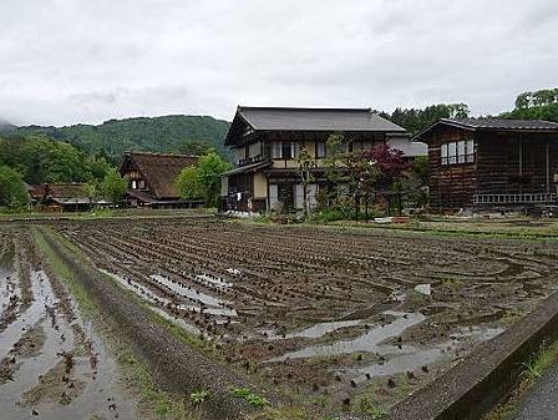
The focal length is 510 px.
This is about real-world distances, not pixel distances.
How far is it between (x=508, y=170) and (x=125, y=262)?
2012 cm

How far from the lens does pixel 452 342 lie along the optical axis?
17.1 feet

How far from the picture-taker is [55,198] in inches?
2075

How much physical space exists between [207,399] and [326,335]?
6.93ft

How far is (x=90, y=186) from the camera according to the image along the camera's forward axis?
48453 millimetres

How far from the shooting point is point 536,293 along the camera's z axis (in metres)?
7.41

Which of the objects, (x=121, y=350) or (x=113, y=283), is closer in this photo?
(x=121, y=350)

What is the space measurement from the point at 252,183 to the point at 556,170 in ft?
53.8

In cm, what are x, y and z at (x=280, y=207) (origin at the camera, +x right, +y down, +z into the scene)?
(9, -15, 3063)

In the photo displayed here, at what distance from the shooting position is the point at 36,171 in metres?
68.7

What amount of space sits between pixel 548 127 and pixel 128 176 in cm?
4175

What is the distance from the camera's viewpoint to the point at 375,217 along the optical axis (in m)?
24.2

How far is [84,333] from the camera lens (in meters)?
5.80

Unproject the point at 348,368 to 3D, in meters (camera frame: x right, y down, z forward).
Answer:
(0.59, 1.37, 4.45)

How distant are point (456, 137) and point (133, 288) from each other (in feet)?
70.2

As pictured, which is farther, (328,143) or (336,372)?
(328,143)

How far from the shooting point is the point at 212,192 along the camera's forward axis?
41.7m

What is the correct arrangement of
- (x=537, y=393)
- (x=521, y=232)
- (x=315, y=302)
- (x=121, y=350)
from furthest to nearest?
(x=521, y=232), (x=315, y=302), (x=121, y=350), (x=537, y=393)

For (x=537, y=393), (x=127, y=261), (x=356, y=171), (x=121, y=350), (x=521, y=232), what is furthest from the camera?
(x=356, y=171)

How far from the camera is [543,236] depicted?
13836 mm

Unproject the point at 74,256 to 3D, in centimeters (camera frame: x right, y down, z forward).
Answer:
(-517, 116, 1249)

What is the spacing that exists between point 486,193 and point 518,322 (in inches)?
817
